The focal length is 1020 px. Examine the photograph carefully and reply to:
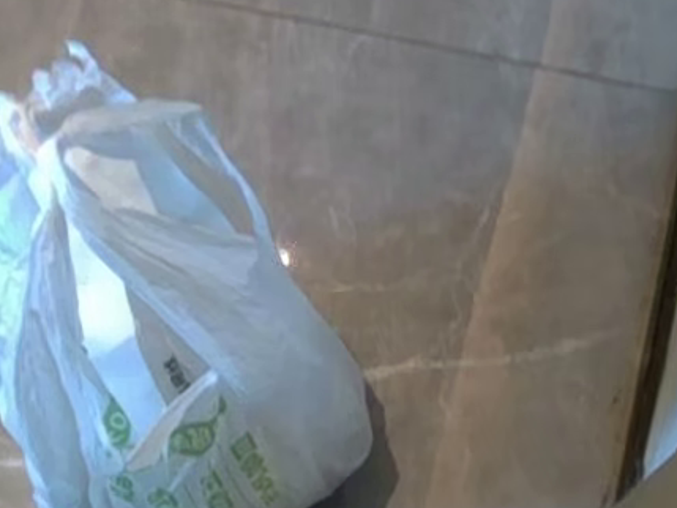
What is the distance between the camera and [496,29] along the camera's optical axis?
37.03 inches

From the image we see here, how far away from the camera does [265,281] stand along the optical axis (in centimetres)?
52.6

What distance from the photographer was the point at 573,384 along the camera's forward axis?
31.05 inches

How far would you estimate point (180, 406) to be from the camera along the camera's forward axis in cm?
51.6

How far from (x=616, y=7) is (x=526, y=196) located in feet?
0.696

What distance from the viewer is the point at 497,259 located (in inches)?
33.01

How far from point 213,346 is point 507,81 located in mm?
503

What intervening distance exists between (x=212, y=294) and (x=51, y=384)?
0.344ft

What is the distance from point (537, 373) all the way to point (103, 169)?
43.5 cm

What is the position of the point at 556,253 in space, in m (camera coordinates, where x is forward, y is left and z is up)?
(0.839, -0.173, -0.002)

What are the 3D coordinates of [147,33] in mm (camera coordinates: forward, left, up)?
(946, 178, 199)

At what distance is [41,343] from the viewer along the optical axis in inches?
19.46

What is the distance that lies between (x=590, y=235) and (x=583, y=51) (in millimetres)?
182

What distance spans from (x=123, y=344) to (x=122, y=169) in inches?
3.59

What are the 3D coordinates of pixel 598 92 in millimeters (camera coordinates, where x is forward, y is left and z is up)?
(909, -221, 136)

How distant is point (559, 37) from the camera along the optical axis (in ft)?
3.070

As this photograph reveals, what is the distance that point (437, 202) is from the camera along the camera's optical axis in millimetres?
863

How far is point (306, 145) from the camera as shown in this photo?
890mm
